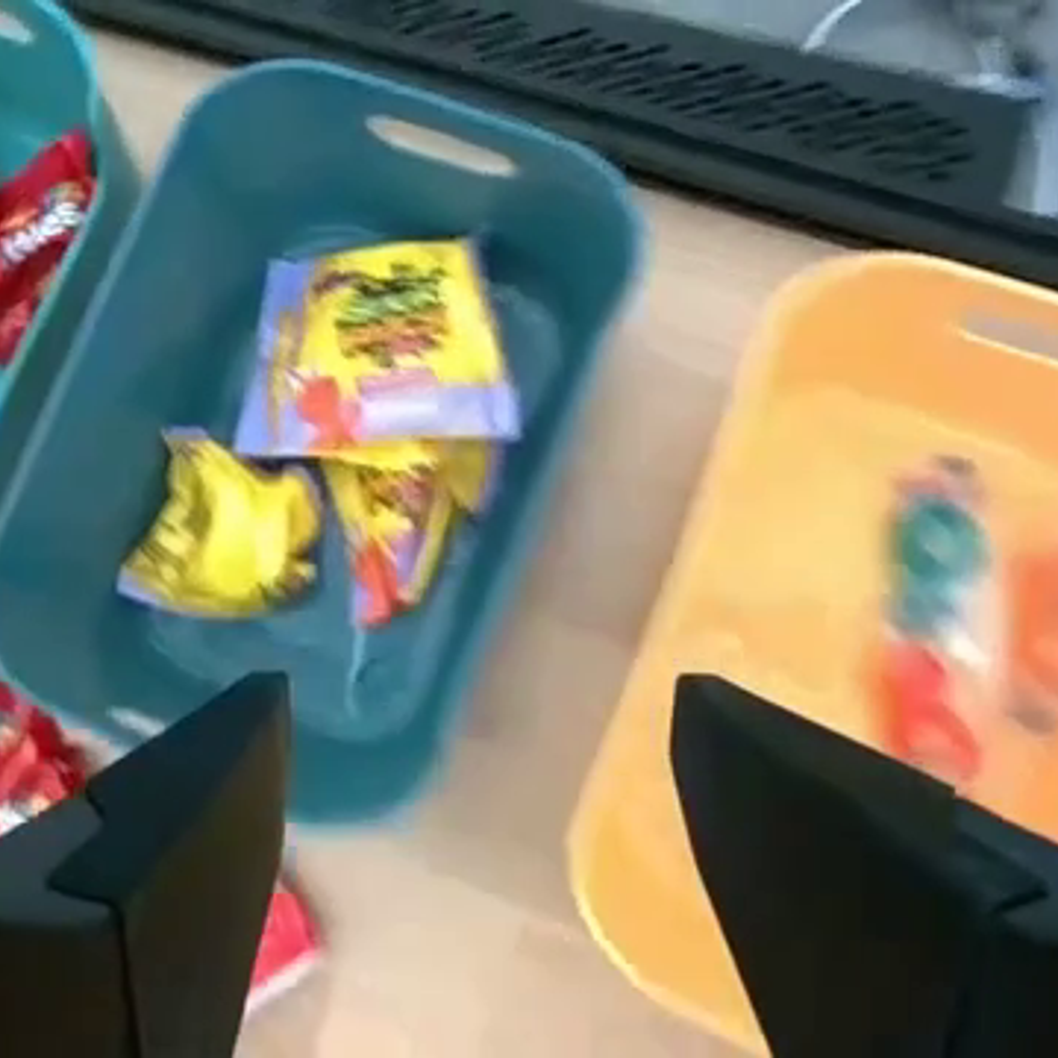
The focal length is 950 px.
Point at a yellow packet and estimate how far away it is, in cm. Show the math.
Position in the image: (218, 562)
Endpoints: (158, 512), (312, 562)
Apparent size = sqrt((312 - 158)^2 + (562 - 512)^2) = 162 px
Physical size ≈ 5.7 cm
Depth = focal length * physical size / apparent size = 950 * 5.7 / 162 = 33.4 cm
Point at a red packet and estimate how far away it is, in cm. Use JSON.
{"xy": [42, 204], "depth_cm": 35.6}
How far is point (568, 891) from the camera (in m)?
0.32
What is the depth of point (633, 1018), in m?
0.31
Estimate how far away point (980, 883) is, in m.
0.06
